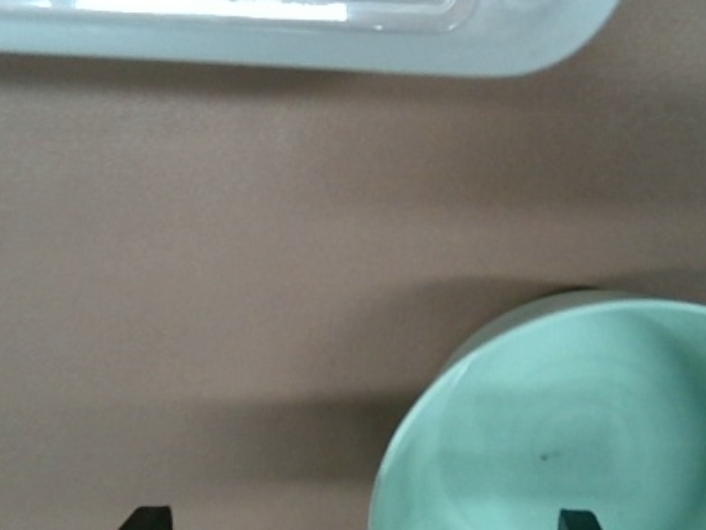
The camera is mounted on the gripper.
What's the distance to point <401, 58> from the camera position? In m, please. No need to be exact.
0.09 meters

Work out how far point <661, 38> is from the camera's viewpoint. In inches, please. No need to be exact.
7 inches

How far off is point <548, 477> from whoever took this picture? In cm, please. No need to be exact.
20 centimeters

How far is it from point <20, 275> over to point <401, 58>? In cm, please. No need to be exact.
15 centimeters

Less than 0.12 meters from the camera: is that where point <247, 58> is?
no

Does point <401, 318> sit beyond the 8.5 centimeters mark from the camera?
yes

